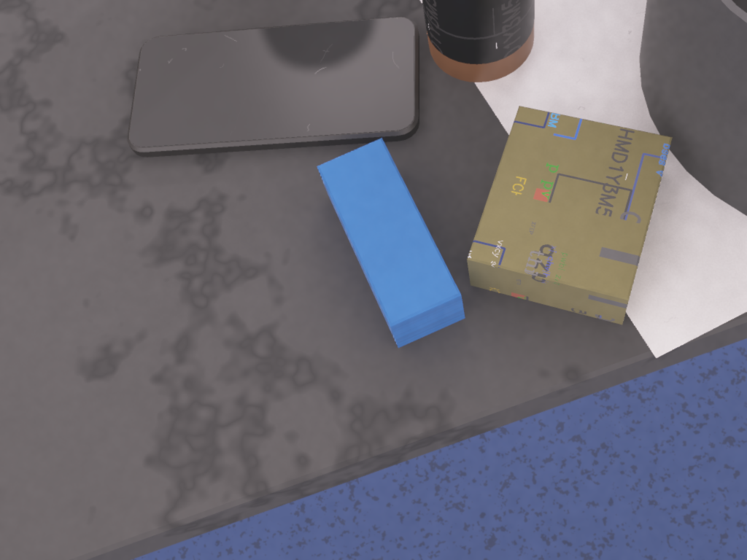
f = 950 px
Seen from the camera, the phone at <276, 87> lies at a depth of 0.478 m.
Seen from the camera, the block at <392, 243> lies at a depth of 0.410 m.
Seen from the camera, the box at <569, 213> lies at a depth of 0.402 m.
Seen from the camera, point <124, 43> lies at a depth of 0.515 m.
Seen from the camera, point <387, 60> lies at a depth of 0.475 m.
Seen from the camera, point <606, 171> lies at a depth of 0.408 m.
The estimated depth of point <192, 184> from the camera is 0.472 m.
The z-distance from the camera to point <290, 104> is 0.473 m.
